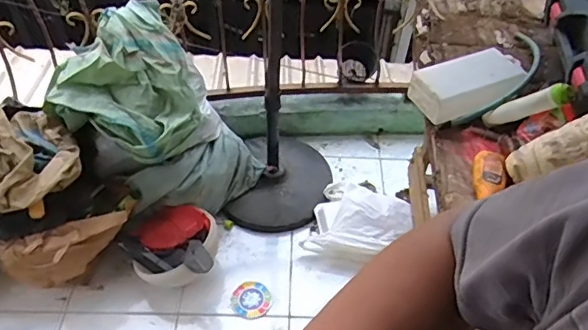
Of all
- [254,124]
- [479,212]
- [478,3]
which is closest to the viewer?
[479,212]

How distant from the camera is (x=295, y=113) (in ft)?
5.786

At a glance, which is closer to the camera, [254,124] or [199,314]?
[199,314]

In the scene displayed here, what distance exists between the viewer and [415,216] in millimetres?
1494

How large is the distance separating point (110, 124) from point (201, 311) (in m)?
0.548

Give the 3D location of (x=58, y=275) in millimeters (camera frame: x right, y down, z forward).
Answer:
(-574, 269, 1326)

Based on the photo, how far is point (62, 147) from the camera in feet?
4.355

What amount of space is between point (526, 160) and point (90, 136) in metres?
1.111

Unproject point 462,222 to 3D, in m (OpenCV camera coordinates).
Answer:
(0.107, 0.037, 0.336)

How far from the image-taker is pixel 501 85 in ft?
3.051

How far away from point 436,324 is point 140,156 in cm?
112.1

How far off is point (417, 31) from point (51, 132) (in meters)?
0.940

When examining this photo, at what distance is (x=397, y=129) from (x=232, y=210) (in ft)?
2.197

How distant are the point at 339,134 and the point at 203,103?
499mm

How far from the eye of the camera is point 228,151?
1.594m

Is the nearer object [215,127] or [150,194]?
[150,194]

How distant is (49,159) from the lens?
51.48 inches

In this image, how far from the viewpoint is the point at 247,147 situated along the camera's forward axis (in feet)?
5.432

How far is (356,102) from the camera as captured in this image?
1.823 metres

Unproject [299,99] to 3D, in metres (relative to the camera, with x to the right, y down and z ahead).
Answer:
(0.019, -0.219, 1.759)

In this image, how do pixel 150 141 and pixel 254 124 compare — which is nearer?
pixel 150 141

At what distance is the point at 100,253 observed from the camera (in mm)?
1403

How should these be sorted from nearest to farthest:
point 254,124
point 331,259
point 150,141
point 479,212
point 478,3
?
point 479,212, point 478,3, point 150,141, point 331,259, point 254,124
